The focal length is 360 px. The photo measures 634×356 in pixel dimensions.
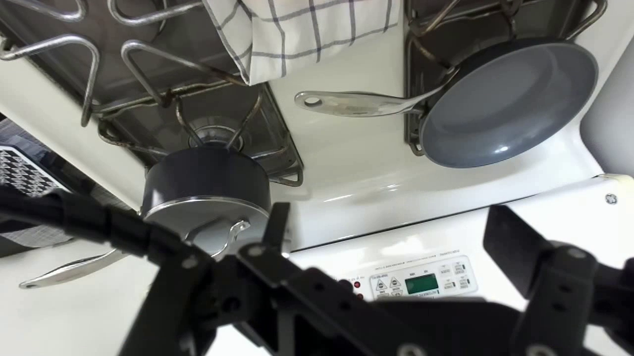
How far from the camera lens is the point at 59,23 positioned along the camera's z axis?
343 millimetres

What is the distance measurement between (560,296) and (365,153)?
514mm

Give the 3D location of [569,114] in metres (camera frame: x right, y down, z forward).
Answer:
(0.329, -0.085, 0.475)

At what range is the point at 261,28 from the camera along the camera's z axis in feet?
1.161

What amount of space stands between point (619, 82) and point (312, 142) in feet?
1.511

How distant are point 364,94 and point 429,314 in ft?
0.917

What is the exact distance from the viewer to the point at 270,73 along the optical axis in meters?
0.377

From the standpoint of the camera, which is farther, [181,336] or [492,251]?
[492,251]

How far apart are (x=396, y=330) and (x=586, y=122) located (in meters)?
0.688

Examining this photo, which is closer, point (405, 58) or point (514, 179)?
point (405, 58)

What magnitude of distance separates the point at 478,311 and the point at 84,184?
94.2 cm

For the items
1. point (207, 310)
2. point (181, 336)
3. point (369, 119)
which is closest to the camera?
point (181, 336)

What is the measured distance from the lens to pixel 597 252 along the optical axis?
520mm

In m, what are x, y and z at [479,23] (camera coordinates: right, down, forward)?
(0.193, -0.186, 0.433)

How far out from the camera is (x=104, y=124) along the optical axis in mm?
458

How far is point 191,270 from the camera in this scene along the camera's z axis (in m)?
0.103

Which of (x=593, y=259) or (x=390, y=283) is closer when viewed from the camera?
(x=593, y=259)

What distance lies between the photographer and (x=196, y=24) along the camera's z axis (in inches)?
14.70

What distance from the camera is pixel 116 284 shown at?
911 millimetres

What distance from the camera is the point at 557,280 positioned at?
0.309 ft

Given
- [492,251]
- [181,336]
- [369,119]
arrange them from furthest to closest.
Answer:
1. [369,119]
2. [492,251]
3. [181,336]

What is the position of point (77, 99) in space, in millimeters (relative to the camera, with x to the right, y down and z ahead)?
(-286, -96, 432)

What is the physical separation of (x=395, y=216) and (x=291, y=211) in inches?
7.50
